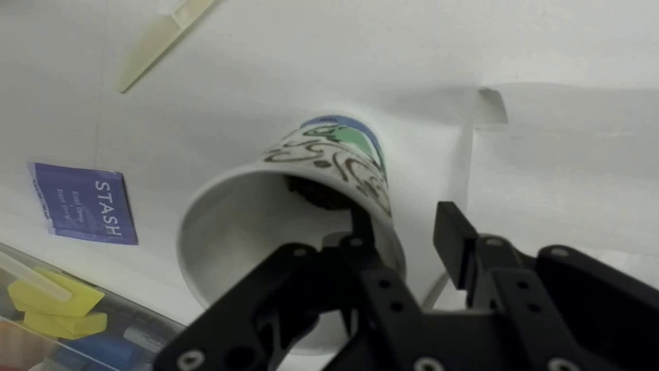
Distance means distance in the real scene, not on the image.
**Based on this photo, what's the distance between the spot at column 104, row 112 and the spot at column 165, row 310? Tell me briefly.**
About 18.3 cm apart.

**Where in the image can you see the cup?**
column 334, row 155

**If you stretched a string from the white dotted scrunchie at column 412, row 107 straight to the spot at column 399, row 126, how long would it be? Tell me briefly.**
This photo doesn't show any white dotted scrunchie.

**Would the spot at column 530, row 335 be farther from the viewpoint than the spot at column 332, row 200?**
no

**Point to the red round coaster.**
No red round coaster in view, so I can't say.

